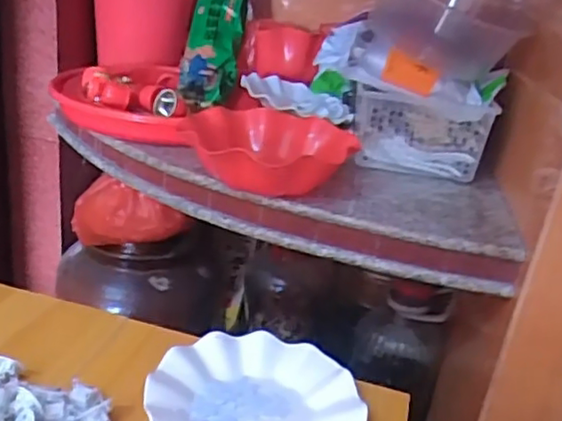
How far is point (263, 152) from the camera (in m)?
0.808
